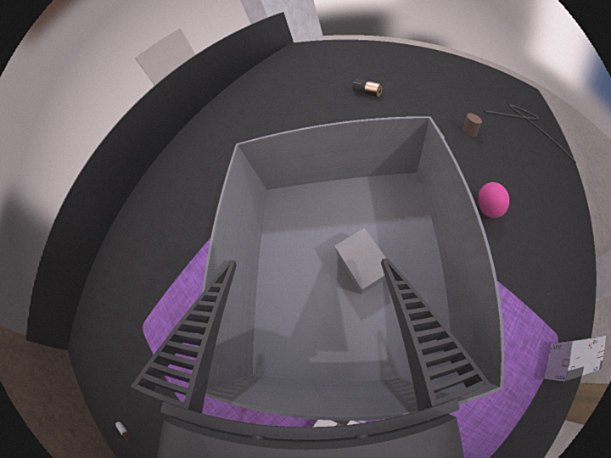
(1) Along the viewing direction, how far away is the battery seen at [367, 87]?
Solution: I'd say 30.6 cm.
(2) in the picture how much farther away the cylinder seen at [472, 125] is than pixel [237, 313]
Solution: Estimated 4.9 cm.
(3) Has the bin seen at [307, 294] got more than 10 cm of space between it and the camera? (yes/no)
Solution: Yes
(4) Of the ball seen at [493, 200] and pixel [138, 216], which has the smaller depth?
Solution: The ball seen at [493, 200] is closer.
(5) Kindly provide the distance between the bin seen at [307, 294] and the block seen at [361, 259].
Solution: Looks like 6.5 cm.
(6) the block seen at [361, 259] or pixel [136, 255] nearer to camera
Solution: The block seen at [361, 259] is the nearer one.
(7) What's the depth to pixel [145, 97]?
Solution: Close to 33.0 cm.
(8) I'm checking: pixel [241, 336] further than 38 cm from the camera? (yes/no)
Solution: No
